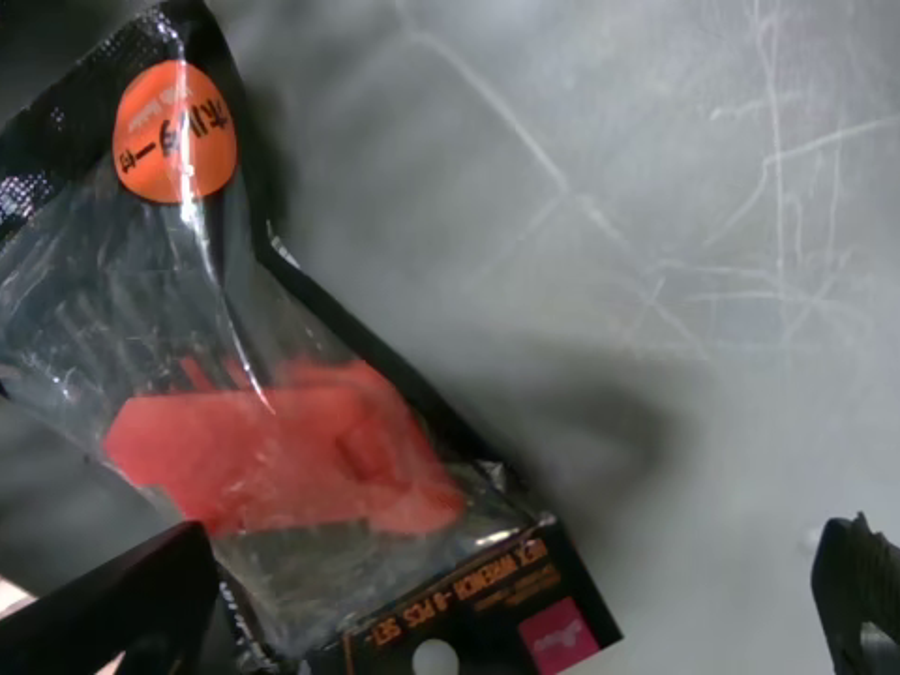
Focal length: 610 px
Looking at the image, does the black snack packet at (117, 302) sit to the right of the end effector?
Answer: nope
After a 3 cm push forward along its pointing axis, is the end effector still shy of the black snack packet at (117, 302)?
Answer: nope
